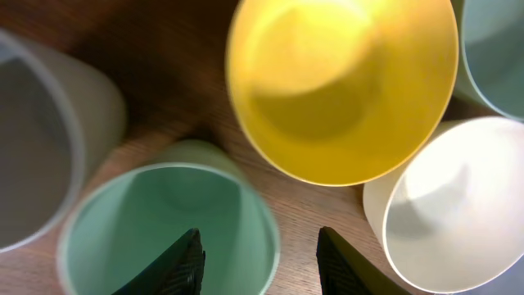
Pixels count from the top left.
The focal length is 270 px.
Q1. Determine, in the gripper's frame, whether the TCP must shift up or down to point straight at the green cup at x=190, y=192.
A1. down

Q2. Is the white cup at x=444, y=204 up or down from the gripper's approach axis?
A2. down

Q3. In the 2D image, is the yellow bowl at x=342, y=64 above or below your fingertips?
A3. above

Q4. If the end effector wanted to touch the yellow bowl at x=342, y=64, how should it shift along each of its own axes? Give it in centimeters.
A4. right by 5.3 cm; up by 4.5 cm; forward by 11.1 cm

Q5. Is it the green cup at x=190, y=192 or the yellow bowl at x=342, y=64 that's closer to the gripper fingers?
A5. the green cup

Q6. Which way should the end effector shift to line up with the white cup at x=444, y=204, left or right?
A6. right

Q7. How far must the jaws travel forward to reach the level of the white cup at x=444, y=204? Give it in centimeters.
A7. approximately 10.1 cm

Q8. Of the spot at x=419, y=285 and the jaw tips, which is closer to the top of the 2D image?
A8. the jaw tips

